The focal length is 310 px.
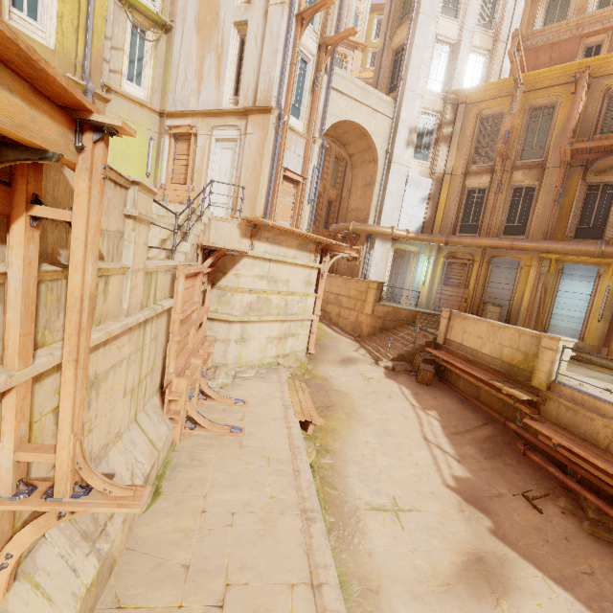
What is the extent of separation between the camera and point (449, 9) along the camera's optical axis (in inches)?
675

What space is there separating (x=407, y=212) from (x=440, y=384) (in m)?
10.5

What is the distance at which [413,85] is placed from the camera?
16.9 m

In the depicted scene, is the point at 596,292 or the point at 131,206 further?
the point at 596,292

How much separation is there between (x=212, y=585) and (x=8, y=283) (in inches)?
155

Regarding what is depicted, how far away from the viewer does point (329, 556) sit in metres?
4.23

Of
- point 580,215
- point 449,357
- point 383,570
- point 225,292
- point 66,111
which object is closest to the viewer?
point 66,111

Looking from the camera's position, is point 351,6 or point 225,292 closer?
point 225,292

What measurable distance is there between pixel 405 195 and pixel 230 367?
1406 cm

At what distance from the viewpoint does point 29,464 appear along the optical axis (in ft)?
8.18

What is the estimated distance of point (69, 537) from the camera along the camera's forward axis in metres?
3.05

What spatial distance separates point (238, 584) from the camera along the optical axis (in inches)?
146

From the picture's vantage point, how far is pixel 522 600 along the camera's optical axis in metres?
5.20

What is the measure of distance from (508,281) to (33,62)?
744 inches

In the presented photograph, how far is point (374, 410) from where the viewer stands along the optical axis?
10.1m

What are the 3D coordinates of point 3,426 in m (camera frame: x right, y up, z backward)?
(-2.05, -0.81, -2.07)

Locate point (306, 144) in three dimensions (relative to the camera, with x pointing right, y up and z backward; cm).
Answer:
(-2, 740, -1398)

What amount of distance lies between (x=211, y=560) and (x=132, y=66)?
17.7 metres

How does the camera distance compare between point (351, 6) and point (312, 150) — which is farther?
point (351, 6)

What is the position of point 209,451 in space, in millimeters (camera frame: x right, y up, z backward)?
(-1934, -2887, -6098)

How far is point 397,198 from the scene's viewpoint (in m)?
17.8

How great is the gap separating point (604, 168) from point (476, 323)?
962 centimetres

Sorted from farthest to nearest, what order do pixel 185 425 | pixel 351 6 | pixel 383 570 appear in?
pixel 351 6
pixel 185 425
pixel 383 570
